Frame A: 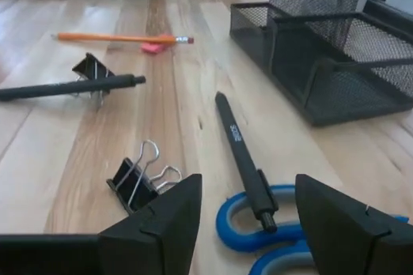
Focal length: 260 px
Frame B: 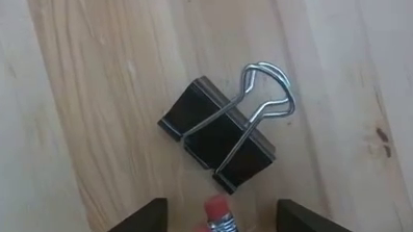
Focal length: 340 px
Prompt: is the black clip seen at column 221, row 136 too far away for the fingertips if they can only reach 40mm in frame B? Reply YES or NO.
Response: NO

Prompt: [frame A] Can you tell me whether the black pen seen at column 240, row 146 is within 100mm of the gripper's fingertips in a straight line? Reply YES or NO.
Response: YES

